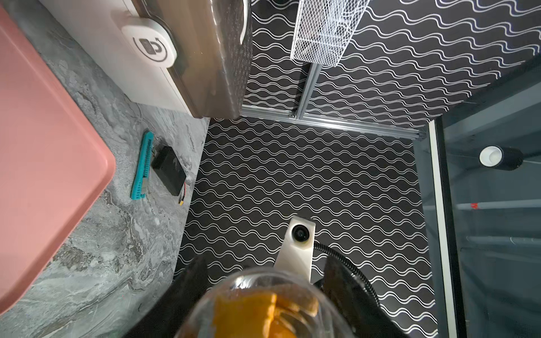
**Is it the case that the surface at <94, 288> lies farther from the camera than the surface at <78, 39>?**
Yes

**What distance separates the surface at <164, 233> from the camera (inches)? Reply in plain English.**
22.3 inches from the camera.

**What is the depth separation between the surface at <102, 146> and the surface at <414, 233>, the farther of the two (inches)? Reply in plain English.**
Depth difference is 16.8 inches.

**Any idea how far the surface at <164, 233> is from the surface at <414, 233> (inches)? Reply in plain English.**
It's about 35.4 inches.

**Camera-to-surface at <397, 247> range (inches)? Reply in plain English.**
It's about 28.5 inches away.

